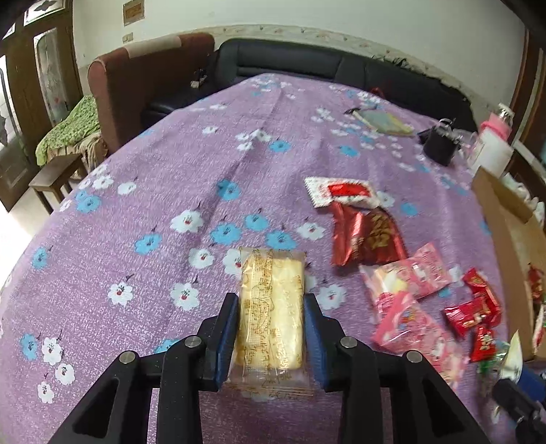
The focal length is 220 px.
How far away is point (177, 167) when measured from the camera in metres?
0.213

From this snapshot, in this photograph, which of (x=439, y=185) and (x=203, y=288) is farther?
(x=439, y=185)

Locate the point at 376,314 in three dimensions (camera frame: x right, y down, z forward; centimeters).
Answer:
(7.1, 6.1, 13.1)

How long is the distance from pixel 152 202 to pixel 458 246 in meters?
0.309

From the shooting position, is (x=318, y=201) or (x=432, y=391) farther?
(x=318, y=201)

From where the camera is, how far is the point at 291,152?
0.806 ft

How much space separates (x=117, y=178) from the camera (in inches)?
7.65

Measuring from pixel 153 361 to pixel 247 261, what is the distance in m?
0.080

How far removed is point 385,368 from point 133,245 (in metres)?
0.177

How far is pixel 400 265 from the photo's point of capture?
13.8cm

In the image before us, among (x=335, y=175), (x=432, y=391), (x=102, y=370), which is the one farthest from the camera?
(x=335, y=175)

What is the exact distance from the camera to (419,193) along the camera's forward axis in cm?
22.6

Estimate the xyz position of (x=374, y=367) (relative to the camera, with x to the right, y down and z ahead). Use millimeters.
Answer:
(35, 48, 58)

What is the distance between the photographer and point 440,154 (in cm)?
29.2

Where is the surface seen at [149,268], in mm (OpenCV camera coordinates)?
(-87, 31, 138)

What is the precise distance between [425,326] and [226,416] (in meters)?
0.129

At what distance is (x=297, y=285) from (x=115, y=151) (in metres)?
1.371

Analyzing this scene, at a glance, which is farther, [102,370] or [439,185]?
[439,185]

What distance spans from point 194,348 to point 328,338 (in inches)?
2.07

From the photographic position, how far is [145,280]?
13.1cm

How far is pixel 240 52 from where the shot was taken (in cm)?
116.8

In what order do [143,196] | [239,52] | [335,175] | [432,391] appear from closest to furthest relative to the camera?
[432,391]
[143,196]
[335,175]
[239,52]

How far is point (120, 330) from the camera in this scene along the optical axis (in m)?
0.105
